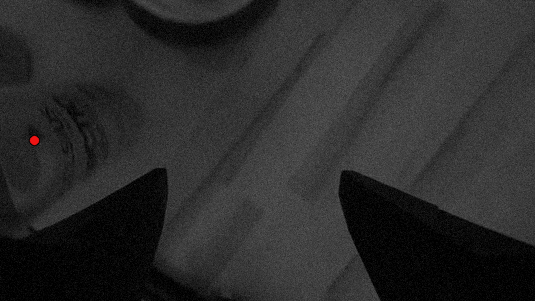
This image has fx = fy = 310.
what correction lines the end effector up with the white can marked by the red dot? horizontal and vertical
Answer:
left by 3.6 inches, up by 0.4 inches
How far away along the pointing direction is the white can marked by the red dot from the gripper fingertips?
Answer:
about 0.7 inches
